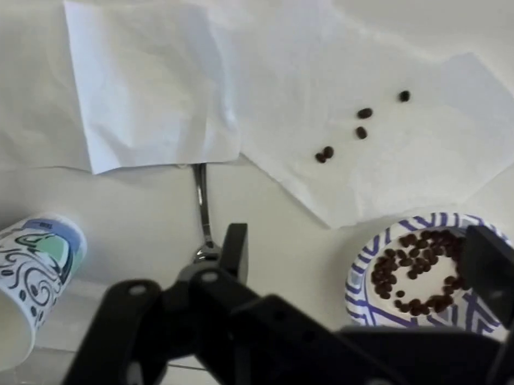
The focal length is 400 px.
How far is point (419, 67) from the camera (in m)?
0.305
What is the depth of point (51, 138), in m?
0.326
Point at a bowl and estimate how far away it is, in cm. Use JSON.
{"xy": [373, 311], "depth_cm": 38.2}
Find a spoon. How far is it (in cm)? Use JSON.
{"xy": [208, 252], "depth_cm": 37.0}
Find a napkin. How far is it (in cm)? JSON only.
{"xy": [315, 67], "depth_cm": 30.5}
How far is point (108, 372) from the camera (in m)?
0.080
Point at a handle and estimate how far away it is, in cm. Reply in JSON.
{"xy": [199, 167], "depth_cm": 33.8}
